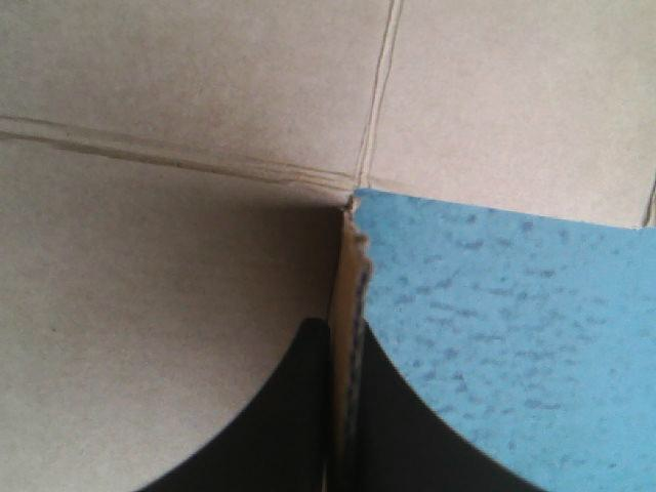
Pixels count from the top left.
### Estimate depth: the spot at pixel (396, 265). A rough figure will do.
About 16 cm.

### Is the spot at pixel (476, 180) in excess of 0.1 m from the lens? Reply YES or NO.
YES.

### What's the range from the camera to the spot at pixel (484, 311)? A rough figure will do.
About 17 cm.

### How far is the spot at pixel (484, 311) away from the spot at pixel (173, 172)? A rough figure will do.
About 11 cm.

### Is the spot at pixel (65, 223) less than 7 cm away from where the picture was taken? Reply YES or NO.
NO.

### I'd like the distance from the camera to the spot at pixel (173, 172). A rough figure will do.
About 14 cm.

